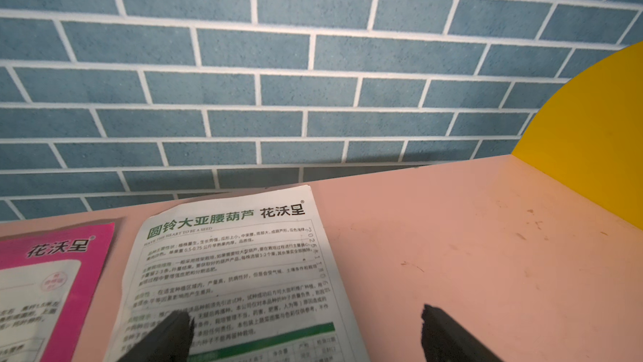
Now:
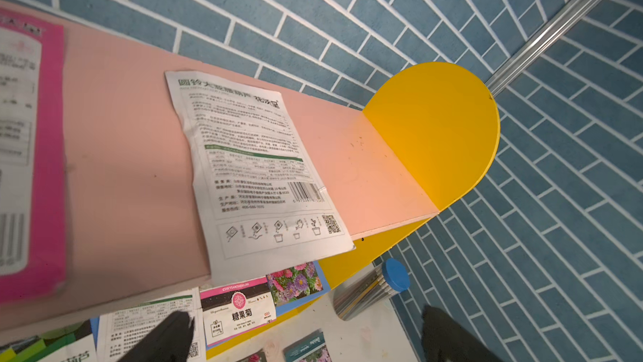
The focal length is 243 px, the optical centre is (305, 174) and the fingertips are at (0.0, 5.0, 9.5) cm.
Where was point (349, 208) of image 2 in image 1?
out of view
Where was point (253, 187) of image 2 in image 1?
out of view
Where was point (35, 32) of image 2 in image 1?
[80, 248]
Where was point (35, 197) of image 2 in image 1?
out of view
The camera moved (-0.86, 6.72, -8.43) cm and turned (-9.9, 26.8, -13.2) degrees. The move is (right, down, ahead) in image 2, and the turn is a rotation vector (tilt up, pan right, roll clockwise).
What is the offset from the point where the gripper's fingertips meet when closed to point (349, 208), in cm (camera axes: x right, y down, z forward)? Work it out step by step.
Match in image 1: out of view, so can't triangulate
Estimated depth ~ 22.6 cm
Right of the camera ~ 4.1 cm
Down from the camera ~ 3.0 cm
Offset = (right, down, depth) - fingertips = (4.1, 3.0, 22.6) - (0.0, 5.0, 9.5) = (4.1, -2.0, 13.1) cm
Would the fingertips close on that exact spot? no
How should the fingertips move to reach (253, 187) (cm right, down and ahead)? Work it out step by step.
Match in image 1: out of view, so can't triangulate
Estimated depth ~ 17.2 cm
Right of the camera = (x - centre x) * depth / focal length = (253 - 305) * 17.2 / 243 = -3.7 cm
Down from the camera = (y - centre y) * depth / focal length = (187 - 174) * 17.2 / 243 = 0.9 cm
Offset = (right, down, depth) - fingertips = (-3.7, 0.9, 17.2) - (0.0, 5.0, 9.5) = (-3.7, -4.1, 7.7) cm
Would the fingertips close on that exact spot? no
